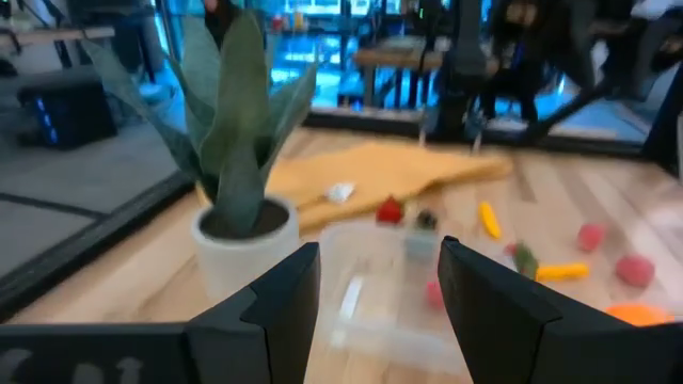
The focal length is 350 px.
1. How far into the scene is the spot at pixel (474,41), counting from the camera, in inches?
24.1in
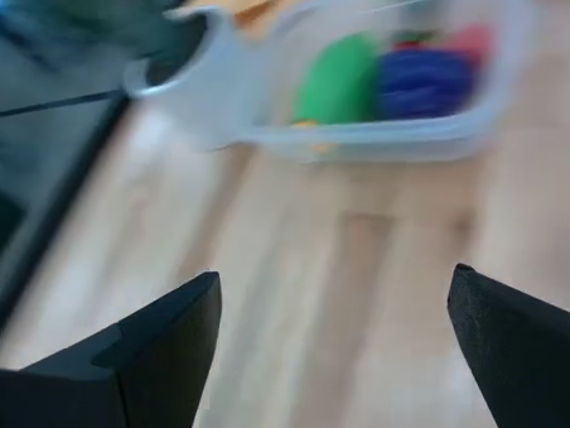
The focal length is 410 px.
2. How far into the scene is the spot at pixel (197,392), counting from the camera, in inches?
3.5in
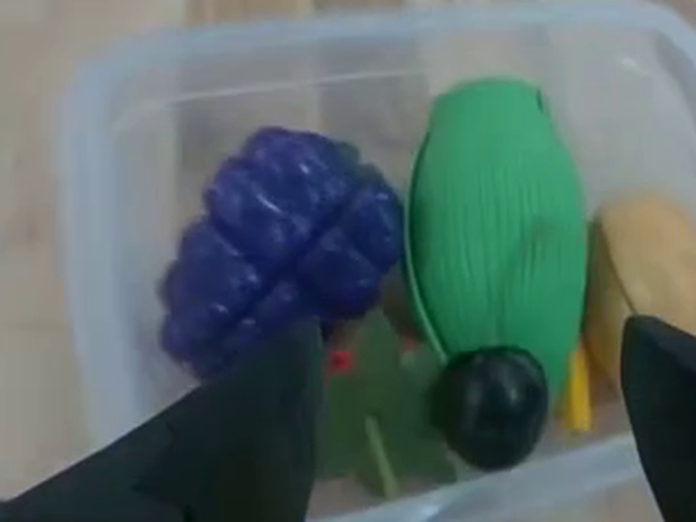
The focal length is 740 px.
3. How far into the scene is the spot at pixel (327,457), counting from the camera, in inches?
6.4in
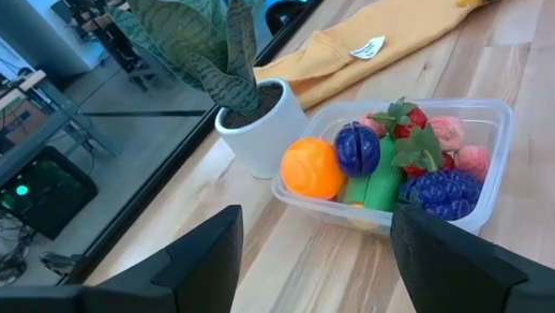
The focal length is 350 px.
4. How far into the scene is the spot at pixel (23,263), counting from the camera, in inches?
99.4in
